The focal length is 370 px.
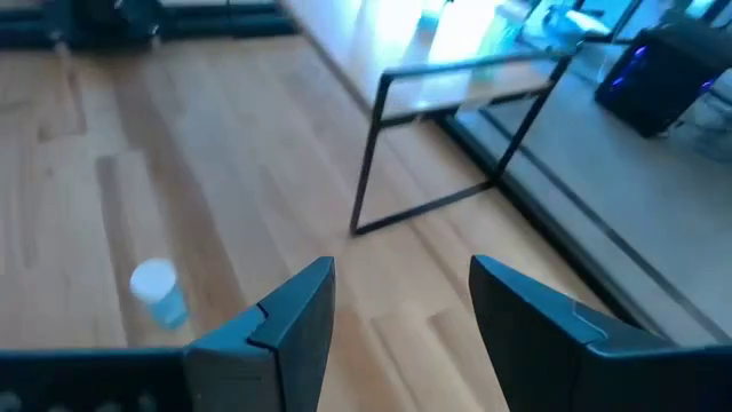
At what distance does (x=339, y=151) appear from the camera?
1.488 ft

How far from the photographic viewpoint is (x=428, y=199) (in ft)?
1.409

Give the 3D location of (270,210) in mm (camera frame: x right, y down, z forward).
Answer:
(-105, 4, 378)

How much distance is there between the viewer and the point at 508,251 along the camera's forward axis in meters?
0.403

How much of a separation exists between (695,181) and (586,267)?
2437 mm

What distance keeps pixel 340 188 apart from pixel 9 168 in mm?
316

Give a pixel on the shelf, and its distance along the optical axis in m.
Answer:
[368,156], 0.294 m

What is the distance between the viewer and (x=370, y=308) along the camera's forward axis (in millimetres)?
330

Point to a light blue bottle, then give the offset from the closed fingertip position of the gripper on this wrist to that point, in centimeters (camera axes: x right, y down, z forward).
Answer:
(160, 294), offset (-15.2, 4.0, 13.5)

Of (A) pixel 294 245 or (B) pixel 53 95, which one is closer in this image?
(A) pixel 294 245

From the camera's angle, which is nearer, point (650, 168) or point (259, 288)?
point (259, 288)

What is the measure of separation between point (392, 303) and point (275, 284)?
10.7 centimetres

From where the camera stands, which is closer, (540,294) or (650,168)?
(540,294)

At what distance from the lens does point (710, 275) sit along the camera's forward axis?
65.96 inches

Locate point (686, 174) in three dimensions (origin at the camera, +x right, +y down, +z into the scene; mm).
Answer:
(1859, -188, 2177)

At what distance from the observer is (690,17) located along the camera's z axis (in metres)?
2.326

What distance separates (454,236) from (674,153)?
264.1 cm

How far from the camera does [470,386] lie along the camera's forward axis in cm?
30.3

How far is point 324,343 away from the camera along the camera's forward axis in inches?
3.49
